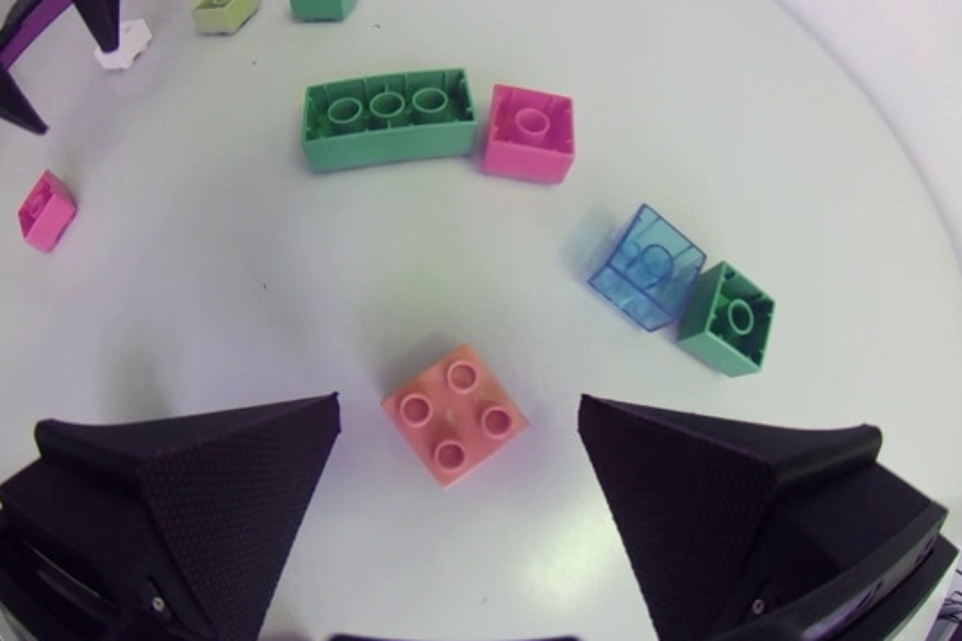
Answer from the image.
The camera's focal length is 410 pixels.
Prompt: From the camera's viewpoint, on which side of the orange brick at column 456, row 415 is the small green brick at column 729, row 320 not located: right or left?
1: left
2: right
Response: 1

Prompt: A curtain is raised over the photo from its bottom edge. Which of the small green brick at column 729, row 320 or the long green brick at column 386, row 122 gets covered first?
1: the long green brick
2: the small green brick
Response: 2

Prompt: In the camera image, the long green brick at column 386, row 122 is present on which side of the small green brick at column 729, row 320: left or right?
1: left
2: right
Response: 1

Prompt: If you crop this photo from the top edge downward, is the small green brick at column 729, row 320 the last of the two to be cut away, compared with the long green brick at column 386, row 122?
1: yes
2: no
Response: 1

